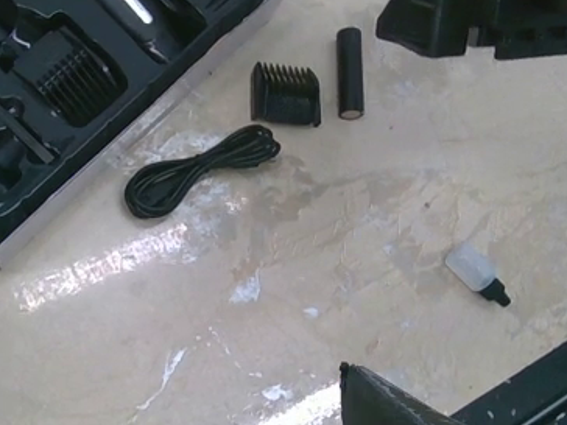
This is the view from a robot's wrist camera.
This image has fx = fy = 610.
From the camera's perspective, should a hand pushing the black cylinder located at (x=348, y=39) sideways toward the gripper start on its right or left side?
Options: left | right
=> right
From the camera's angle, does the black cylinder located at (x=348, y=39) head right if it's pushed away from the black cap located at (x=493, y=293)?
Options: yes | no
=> no
